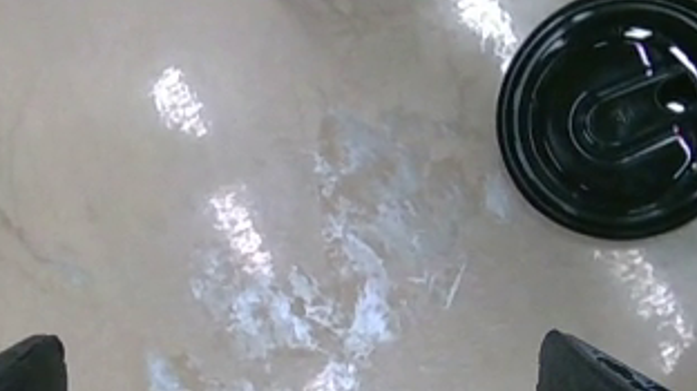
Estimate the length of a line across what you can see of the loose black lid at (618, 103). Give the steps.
True size ≈ 8.7 cm
Edge pixels: (574, 3), (673, 226)
Size in pixels = √((673 - 574)² + (226 - 3)²) = 244 px
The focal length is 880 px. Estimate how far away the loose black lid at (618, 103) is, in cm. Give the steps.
Depth = focal length × true size / size in pixels = 880 × 8.7 / 244 = 31.4 cm
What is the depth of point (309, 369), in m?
0.382
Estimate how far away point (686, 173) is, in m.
0.315
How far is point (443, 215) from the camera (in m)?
0.368
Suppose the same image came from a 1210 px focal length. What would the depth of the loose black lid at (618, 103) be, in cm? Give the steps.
Depth = focal length × true size / size in pixels = 1210 × 8.7 / 244 = 43.1 cm
